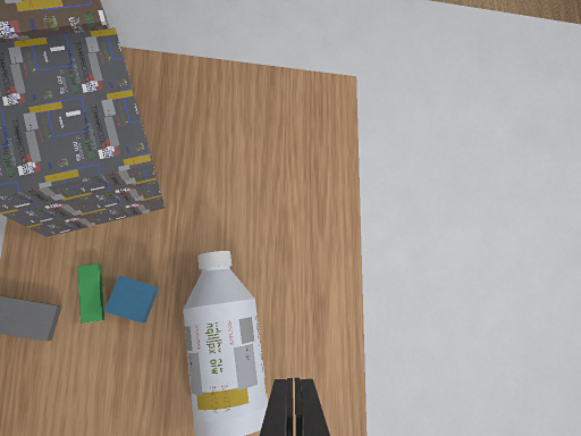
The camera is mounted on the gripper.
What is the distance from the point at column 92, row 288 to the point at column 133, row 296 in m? 0.044
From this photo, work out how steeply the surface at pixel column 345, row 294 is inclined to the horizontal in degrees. 0
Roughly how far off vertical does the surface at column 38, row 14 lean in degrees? 77
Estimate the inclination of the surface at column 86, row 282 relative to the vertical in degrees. 90
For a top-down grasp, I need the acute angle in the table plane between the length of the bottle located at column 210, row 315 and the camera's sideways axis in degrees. 82
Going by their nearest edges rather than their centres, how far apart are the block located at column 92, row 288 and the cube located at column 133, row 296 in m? 0.006
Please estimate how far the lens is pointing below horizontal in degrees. 73
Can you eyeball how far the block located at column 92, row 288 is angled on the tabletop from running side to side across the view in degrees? 82
